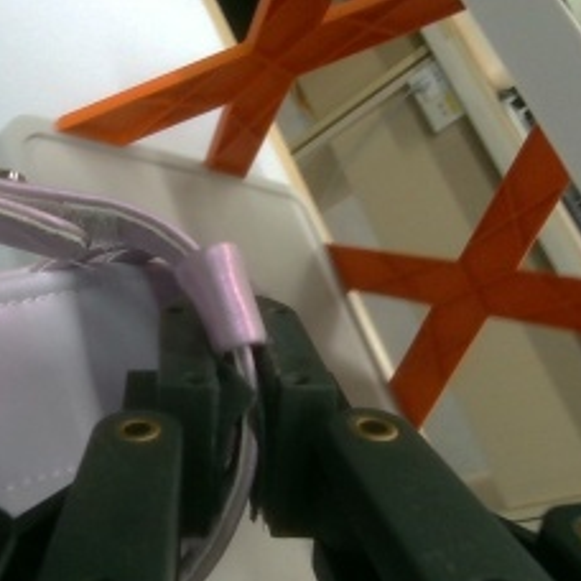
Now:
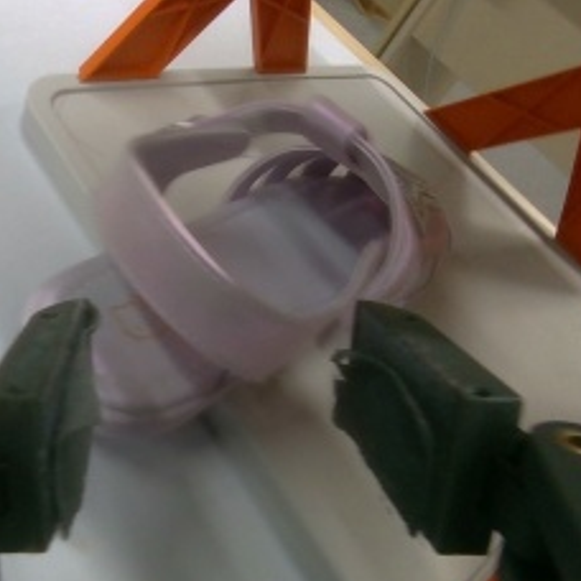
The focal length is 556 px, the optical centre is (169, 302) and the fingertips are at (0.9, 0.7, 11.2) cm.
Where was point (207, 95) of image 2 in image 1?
[159, 176]
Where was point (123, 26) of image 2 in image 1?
[111, 99]
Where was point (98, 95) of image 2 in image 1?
[67, 147]
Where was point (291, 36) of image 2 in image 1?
[244, 150]
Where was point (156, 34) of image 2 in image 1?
[135, 115]
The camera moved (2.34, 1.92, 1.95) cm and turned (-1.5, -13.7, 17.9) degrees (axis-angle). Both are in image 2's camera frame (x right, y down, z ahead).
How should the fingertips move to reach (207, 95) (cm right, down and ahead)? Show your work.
Same point in image 1: (159, 176)
Lens distortion: small
Corrected for the turn = (159, 176) rotated by (1.5, 13.7, -17.9) degrees = (250, 147)
Parallax in y = 147 − 95 = 52 px
Pixels from centre = 147 − 302 = -155 px
Depth = (focal length × move down − pixels from centre × move ahead) / parallax = (556 × 1.92 − (-155) × 1.95) / 52 = (1067.52 − (-302.25)) / 52 = 1369.77 / 52 = 26.3 cm
Right of the camera = (x − centre x) × depth / focal length = (207 − 169) × 26.3 / 556 = 1.8 cm
Down from the camera = (y − centre y) × depth / focal length = (95 − 302) × 26.3 / 556 = -9.8 cm
Offset = (right, down, depth) − fingertips = (1.8, -9.8, 26.3) − (0.9, 0.7, 11.2) = (0.9, -10.5, 15.1) cm
Between the fingers? no
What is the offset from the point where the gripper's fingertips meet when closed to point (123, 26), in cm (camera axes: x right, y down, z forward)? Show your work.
Same point in image 1: (111, 99)
Lens distortion: small
Corrected for the turn = (111, 99) rotated by (1.5, 13.7, -17.9) degrees = (180, 92)
Parallax in y = 92 − 26 = 66 px
Pixels from centre = 92 − 302 = -210 px
Depth = (focal length × move down − pixels from centre × move ahead) / parallax = (556 × 1.92 − (-210) × 1.95) / 66 = (1067.52 − (-409.5)) / 66 = 1477.02 / 66 = 22.4 cm
Right of the camera = (x − centre x) × depth / focal length = (123 − 169) × 22.4 / 556 = -1.9 cm
Down from the camera = (y − centre y) × depth / focal length = (26 − 302) × 22.4 / 556 = -11.1 cm
Offset = (right, down, depth) − fingertips = (-1.9, -11.1, 22.4) − (0.9, 0.7, 11.2) = (-2.8, -11.8, 11.2) cm
Between the fingers? no
